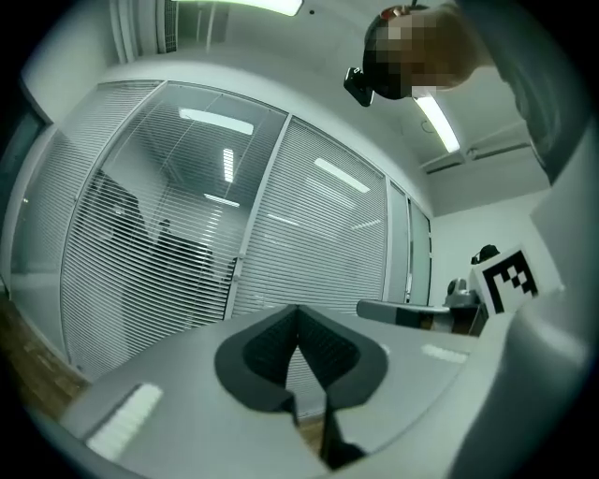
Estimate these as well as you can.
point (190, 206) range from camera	57.4 cm
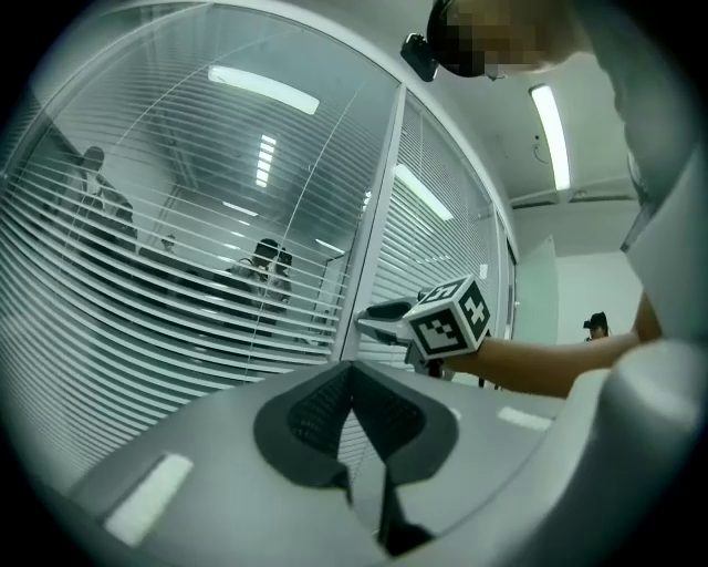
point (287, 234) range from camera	28.3 cm
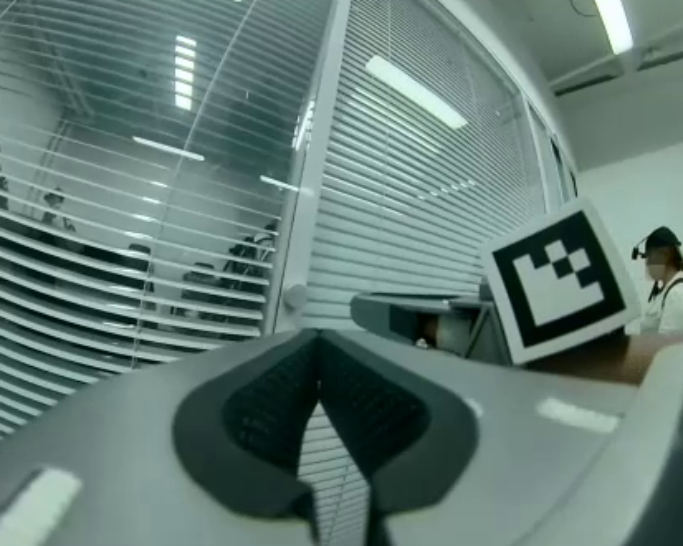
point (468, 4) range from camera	83.9 cm
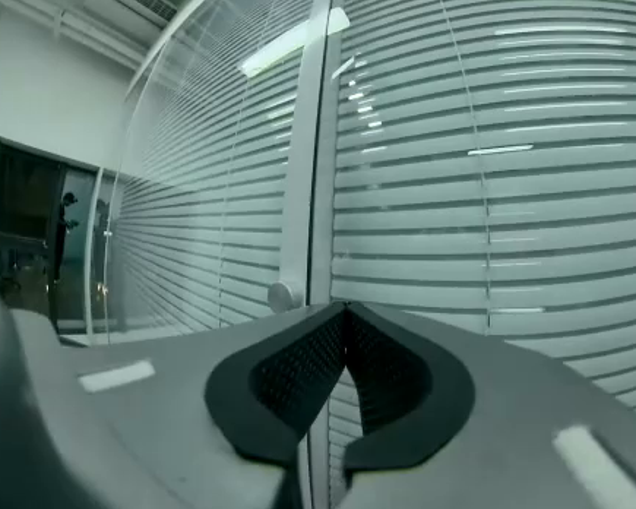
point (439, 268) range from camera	16.8 cm
